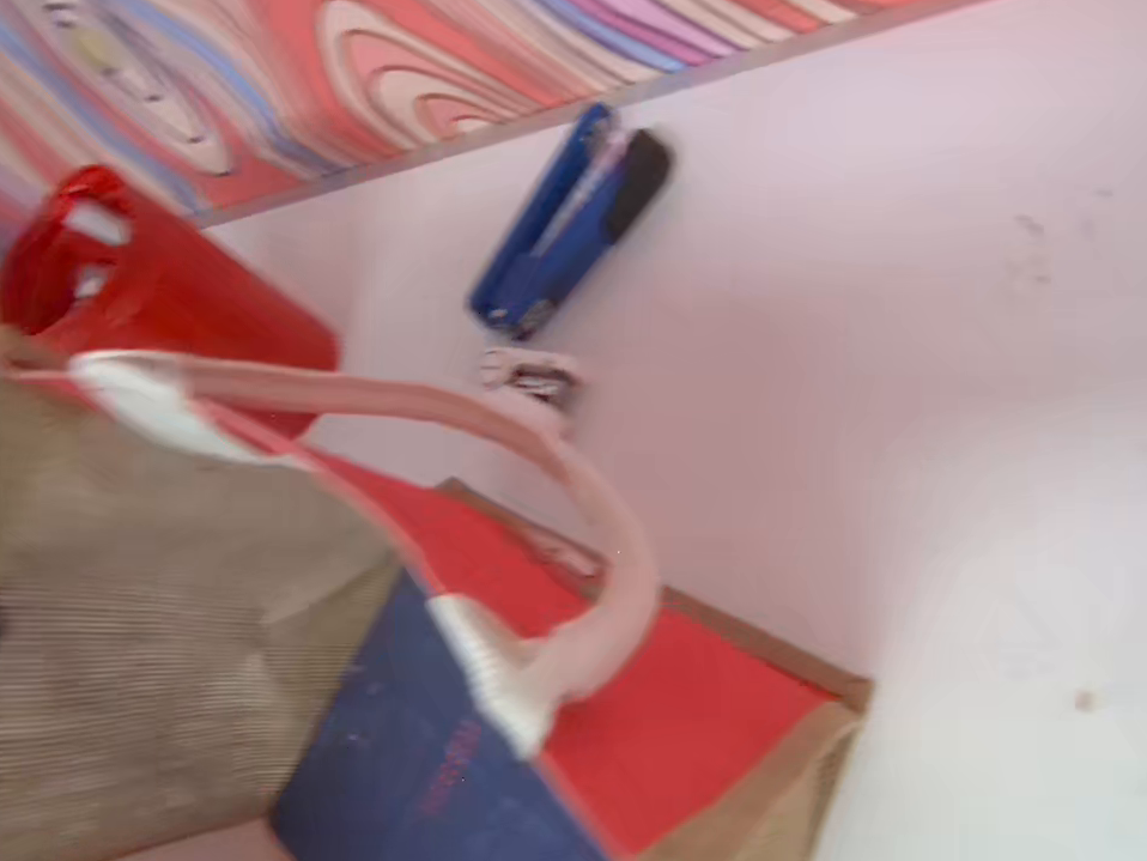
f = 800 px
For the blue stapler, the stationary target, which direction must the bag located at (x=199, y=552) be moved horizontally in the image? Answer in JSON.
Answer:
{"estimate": "right"}
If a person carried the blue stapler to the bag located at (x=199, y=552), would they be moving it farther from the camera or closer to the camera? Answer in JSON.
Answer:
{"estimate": "closer"}
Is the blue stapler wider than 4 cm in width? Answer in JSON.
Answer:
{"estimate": true}
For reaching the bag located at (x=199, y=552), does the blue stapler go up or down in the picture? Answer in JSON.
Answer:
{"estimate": "down"}
